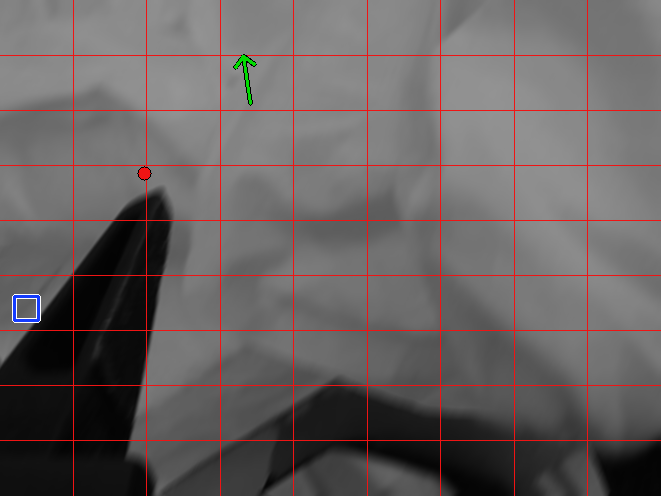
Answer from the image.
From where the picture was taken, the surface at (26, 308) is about 55.8 cm away.
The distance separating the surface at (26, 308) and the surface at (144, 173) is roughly 25.9 cm.
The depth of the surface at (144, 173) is 42.8 cm.
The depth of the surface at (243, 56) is 39.4 cm.
